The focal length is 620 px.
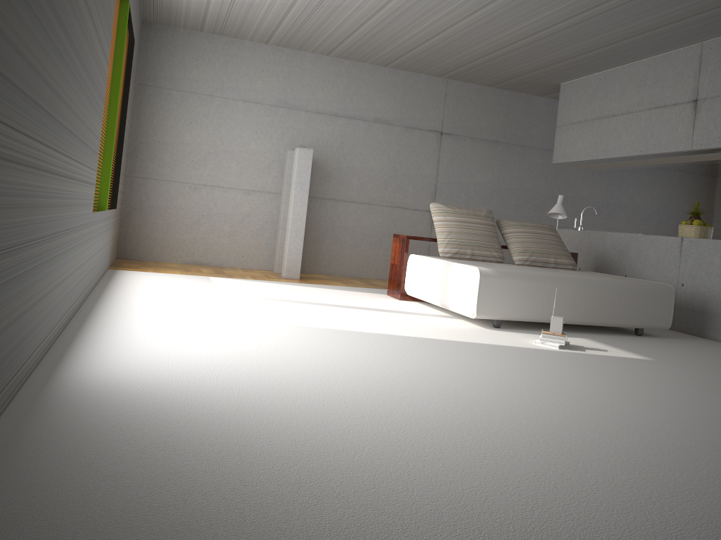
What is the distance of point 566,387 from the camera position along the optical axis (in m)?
3.54

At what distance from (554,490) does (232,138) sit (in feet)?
23.9

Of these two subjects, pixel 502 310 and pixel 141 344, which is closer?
pixel 141 344

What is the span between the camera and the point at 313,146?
8.84 metres

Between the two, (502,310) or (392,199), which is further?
(392,199)

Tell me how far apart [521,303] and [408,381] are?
8.27 feet

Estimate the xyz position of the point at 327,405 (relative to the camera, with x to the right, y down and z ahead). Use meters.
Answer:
(-0.14, 0.58, 2.73)

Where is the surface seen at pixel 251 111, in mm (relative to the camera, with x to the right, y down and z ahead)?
(-1506, -2204, 8522)

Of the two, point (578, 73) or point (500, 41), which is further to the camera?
point (578, 73)

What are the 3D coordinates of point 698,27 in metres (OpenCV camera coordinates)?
(3.44, -2.47, 6.19)

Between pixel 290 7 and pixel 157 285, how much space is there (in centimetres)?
343

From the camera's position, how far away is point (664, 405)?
3.38 meters

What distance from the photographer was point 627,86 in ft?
25.1

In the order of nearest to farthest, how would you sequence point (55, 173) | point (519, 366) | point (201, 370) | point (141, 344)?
point (55, 173), point (201, 370), point (141, 344), point (519, 366)

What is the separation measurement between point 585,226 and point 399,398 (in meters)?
8.36

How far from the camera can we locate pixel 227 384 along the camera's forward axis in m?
2.88

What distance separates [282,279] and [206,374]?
15.9 ft

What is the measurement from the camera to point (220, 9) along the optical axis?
718cm

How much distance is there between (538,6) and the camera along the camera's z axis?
6.05 m

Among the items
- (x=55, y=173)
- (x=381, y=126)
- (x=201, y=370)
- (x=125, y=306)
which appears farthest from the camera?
(x=381, y=126)

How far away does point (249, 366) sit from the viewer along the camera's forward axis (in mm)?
3262

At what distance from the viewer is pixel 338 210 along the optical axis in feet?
29.7

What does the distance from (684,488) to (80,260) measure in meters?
3.58
